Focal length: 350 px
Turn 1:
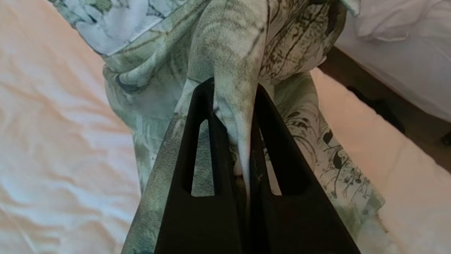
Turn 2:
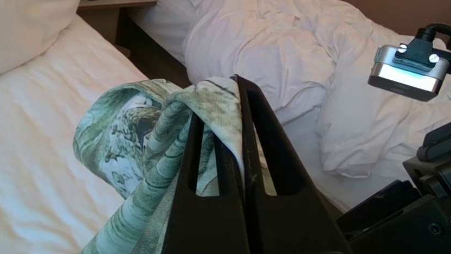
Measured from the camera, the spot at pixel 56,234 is 0.521 meters away.
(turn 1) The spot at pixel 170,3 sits 0.125 meters from the camera.
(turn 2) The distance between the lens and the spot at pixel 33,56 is 0.809 meters.
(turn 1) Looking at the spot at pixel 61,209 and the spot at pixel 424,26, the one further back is the spot at pixel 424,26.
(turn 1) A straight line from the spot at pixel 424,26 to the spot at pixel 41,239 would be 1.006 meters long.
